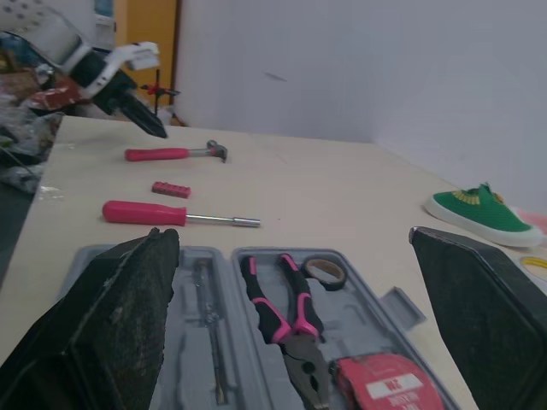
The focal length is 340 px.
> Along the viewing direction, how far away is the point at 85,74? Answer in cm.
43.8cm or so.
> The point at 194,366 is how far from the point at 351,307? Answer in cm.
I'd say 14.3cm.
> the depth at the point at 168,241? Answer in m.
About 0.093m.
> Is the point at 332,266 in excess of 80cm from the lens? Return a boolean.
False
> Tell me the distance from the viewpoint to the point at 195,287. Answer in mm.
I'd say 269mm.
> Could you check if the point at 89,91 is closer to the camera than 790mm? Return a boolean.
True
